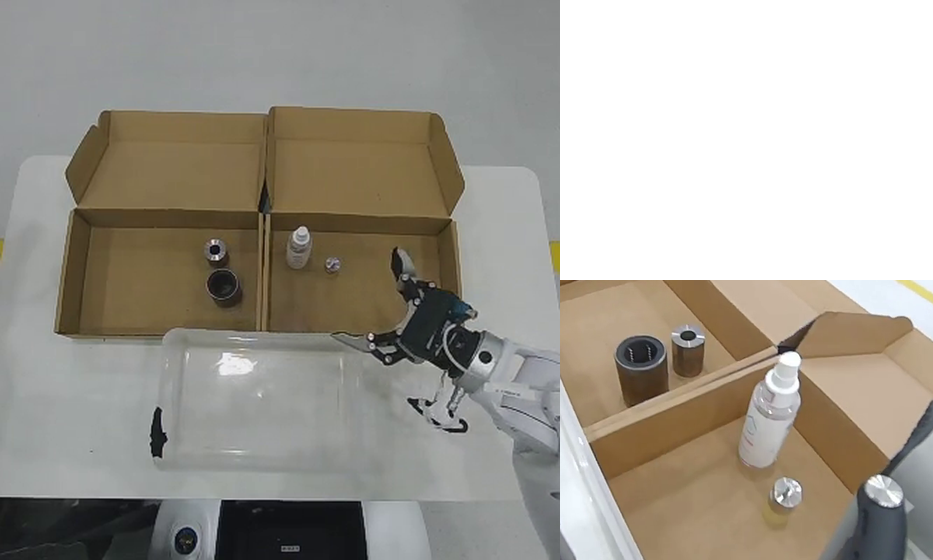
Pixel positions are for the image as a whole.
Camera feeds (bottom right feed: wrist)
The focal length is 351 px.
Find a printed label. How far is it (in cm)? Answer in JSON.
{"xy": [757, 433], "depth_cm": 30.7}
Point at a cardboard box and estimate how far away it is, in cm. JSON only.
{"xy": [684, 525], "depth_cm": 31.1}
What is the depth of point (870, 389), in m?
0.374
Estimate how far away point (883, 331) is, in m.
0.452
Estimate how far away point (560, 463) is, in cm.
34.3
